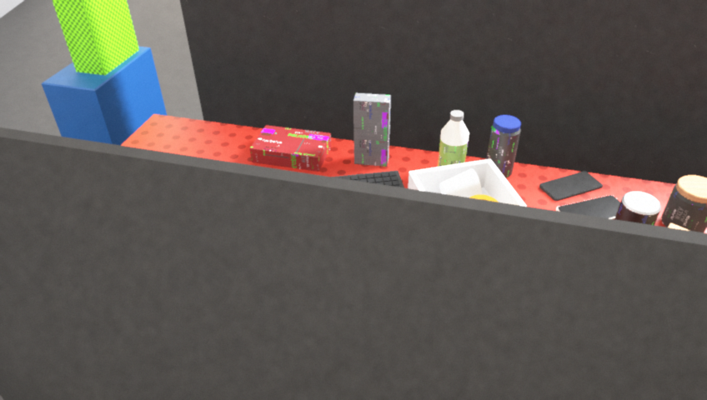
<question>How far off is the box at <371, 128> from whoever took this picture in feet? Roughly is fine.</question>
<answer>5ft</answer>
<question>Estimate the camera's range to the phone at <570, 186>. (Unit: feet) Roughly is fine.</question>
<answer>4ft</answer>
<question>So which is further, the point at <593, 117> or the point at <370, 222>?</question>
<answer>the point at <593, 117></answer>
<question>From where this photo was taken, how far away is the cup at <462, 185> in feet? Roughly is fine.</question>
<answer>4ft</answer>
